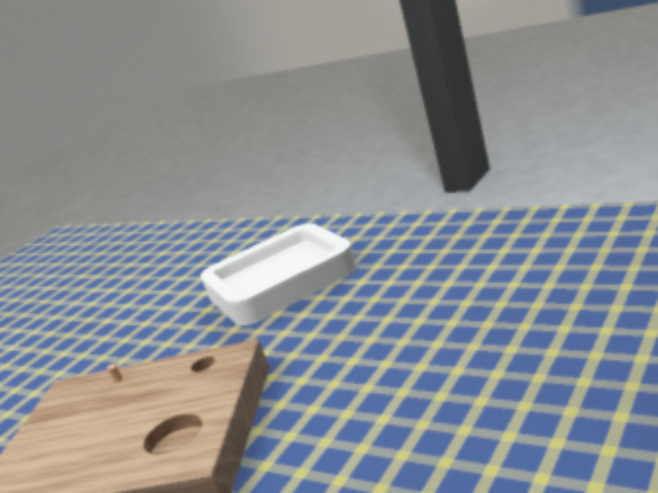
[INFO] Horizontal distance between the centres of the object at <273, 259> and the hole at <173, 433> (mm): 156
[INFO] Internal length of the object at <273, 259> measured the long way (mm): 63
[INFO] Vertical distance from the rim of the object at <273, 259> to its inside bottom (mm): 8
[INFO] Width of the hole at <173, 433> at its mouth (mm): 25
